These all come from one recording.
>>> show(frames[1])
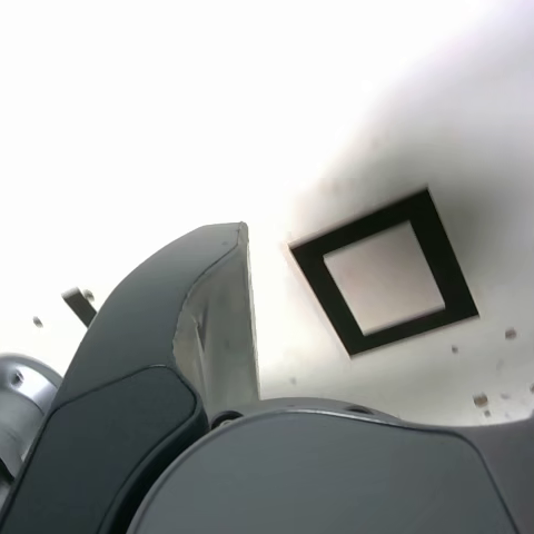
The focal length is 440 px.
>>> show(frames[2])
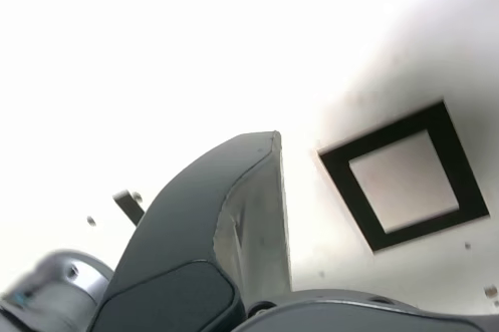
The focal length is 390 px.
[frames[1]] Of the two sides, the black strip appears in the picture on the right.
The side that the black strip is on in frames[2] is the right.
